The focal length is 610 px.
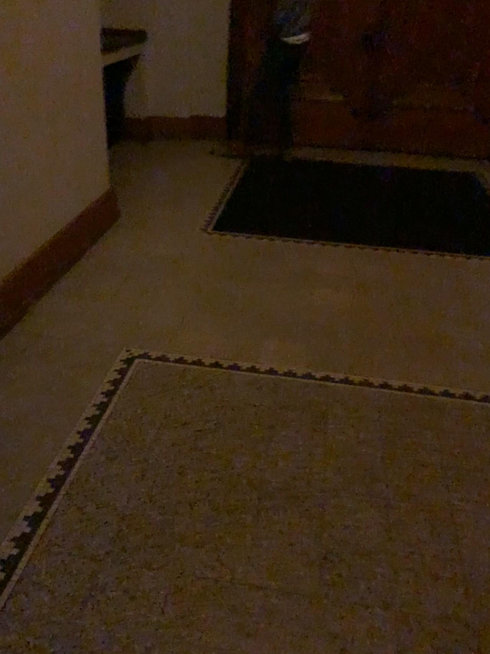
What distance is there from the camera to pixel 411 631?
1563mm

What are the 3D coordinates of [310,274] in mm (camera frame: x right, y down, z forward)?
(374, -299, 3457)

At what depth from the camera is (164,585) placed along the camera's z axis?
64.3 inches

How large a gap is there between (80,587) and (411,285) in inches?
95.4

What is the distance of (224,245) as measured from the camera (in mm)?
3740

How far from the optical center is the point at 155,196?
448 centimetres

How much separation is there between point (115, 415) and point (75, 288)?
108cm

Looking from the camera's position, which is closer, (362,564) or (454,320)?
(362,564)

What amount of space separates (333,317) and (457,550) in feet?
4.63

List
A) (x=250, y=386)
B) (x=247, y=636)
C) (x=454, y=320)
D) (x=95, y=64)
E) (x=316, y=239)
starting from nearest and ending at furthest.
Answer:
(x=247, y=636), (x=250, y=386), (x=454, y=320), (x=95, y=64), (x=316, y=239)

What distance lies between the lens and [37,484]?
1918 millimetres

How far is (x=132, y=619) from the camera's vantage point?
154cm

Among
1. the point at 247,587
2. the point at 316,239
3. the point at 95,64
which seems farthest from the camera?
the point at 316,239

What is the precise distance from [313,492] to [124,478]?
0.62 m

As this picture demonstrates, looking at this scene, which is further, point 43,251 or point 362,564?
point 43,251

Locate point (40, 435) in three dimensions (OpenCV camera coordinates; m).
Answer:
(-0.72, 0.38, 2.12)

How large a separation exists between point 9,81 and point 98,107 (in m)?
1.15

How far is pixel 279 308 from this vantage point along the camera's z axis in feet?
10.1

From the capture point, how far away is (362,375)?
258 cm

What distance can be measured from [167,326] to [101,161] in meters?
1.49

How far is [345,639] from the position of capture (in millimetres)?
1528

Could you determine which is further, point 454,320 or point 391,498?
point 454,320

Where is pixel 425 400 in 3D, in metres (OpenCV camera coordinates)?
(0.72, 0.29, 2.44)
